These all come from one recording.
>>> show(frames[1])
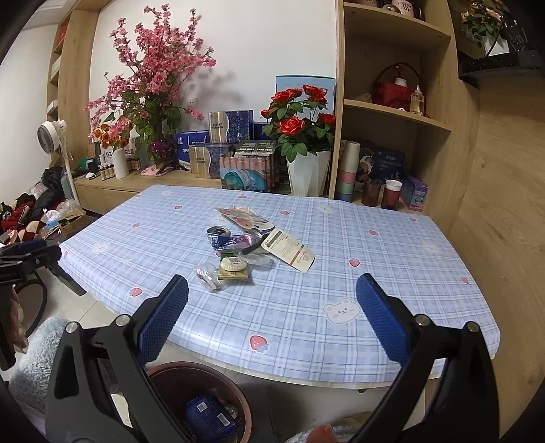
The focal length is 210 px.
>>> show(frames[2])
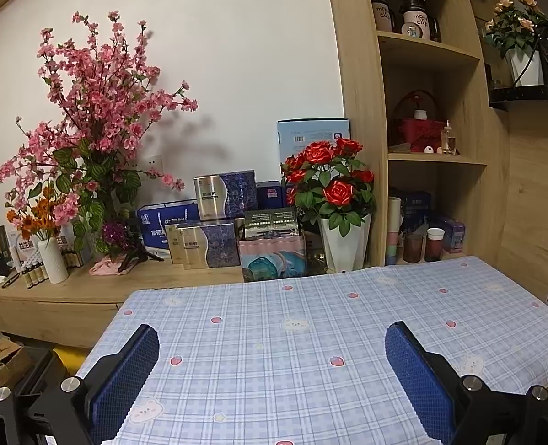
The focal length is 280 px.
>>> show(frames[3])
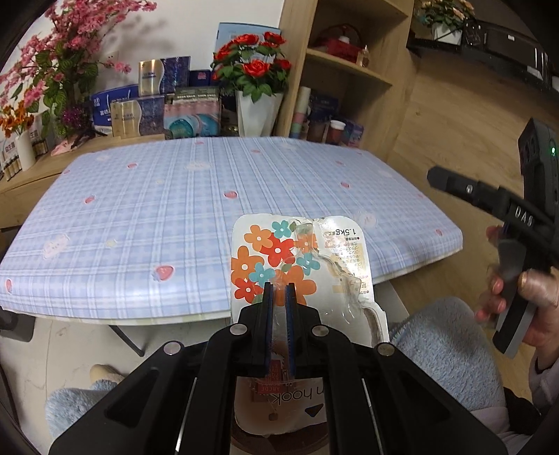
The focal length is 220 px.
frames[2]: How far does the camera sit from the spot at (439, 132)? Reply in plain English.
Maybe 886 mm.
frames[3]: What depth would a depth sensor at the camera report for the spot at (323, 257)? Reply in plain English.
Roughly 158 mm from the viewpoint.
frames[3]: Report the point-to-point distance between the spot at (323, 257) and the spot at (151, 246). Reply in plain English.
Around 251 mm, point to point.
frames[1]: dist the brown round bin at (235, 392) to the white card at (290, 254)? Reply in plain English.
Best guess: 318 mm.
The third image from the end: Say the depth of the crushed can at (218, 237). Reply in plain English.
I'd say 439 mm.
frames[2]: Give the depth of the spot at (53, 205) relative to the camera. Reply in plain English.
The depth is 874 mm.
